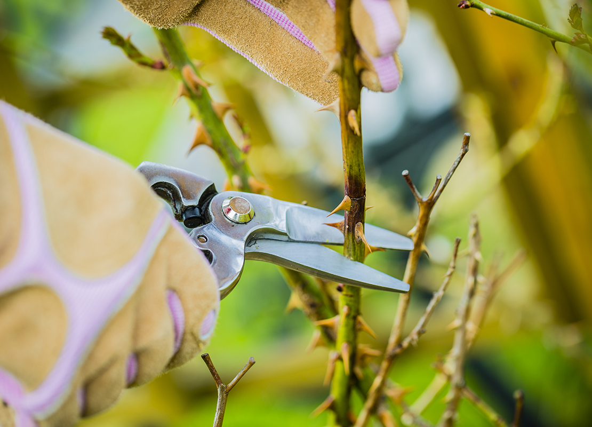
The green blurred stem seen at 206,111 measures 0.9 cm across.
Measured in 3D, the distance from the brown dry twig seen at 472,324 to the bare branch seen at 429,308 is 5.6 cm.
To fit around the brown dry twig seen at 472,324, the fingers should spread 0.7 cm.
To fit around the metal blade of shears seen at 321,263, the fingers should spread 1.0 cm.
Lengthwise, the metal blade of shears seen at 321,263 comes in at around 5.8 cm.
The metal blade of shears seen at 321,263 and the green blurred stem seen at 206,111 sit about 9.1 cm from each other.
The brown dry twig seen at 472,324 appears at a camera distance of 23.8 cm.
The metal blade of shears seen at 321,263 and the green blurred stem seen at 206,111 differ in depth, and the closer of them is the metal blade of shears.
